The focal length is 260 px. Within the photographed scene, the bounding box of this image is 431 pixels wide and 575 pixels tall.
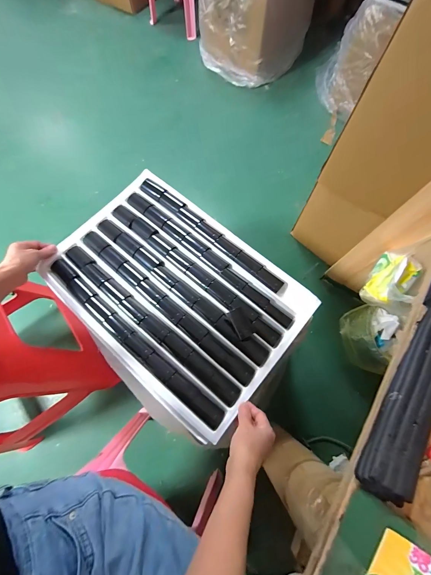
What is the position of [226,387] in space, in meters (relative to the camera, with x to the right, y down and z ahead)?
(0.020, 0.182, 0.482)

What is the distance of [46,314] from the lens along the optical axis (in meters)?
0.998

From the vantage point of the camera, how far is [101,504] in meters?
0.371

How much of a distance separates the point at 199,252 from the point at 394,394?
0.407 meters

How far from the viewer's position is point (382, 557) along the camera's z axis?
0.204 metres

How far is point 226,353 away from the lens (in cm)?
49.9

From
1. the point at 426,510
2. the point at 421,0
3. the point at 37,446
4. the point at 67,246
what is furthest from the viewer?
the point at 37,446

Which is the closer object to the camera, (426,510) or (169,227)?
(426,510)

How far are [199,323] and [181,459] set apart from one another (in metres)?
0.617

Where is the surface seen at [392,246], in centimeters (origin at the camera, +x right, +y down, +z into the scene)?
(47.8, -11.3, 67.1)

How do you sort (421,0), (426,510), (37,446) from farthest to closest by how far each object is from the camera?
(37,446) → (421,0) → (426,510)

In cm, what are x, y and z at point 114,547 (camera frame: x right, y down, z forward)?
(-12.7, 32.5, 34.4)

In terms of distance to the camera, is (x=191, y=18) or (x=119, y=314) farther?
(x=191, y=18)

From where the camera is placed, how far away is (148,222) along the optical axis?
578mm

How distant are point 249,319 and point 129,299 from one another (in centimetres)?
24.9

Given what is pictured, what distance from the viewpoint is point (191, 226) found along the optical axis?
0.571 meters

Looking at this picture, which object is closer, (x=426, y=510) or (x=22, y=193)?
(x=426, y=510)

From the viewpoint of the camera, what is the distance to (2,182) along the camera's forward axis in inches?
62.73

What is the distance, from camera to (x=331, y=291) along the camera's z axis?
1.039m

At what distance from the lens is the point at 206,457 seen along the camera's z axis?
857 mm

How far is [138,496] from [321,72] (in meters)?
1.943

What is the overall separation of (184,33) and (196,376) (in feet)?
7.133

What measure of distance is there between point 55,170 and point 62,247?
1408 millimetres
